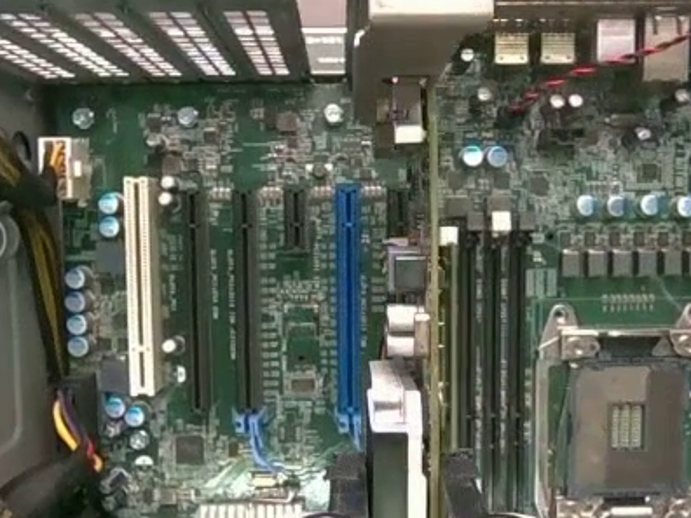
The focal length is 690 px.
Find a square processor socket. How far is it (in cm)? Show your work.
Pixel: (627, 405)
Edge pixels: (626, 495), (628, 362)
Apparent size = sqrt((628 - 626)**2 + (495 - 362)**2) = 133 px
Real size ~ 5.6 cm
Depth = focal length * real size / apparent size = 690 * 5.6 / 133 = 29.1 cm
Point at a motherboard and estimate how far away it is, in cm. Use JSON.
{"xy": [627, 217], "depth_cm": 28.1}
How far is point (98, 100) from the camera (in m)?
0.275
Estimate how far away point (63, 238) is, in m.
0.277
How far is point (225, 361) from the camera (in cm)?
28.1
